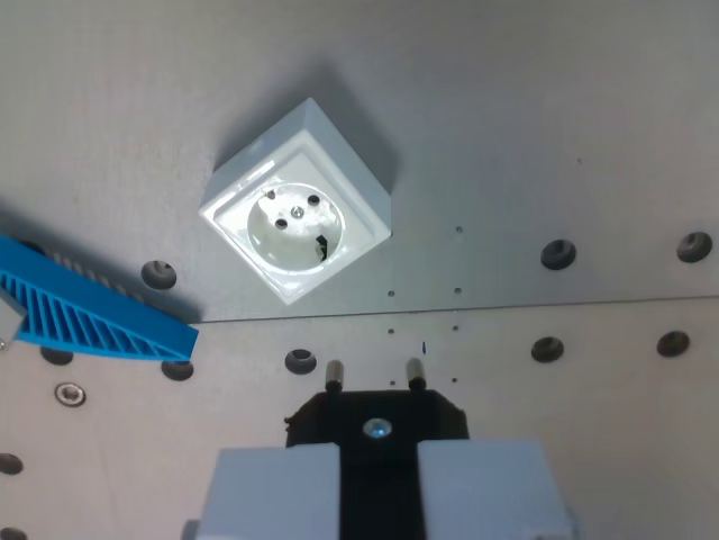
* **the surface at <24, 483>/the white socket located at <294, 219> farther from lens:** The surface at <24, 483>.
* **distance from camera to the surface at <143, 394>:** 401 millimetres.
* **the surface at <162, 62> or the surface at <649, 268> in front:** The surface at <162, 62>.
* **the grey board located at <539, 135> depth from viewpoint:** 330 millimetres.
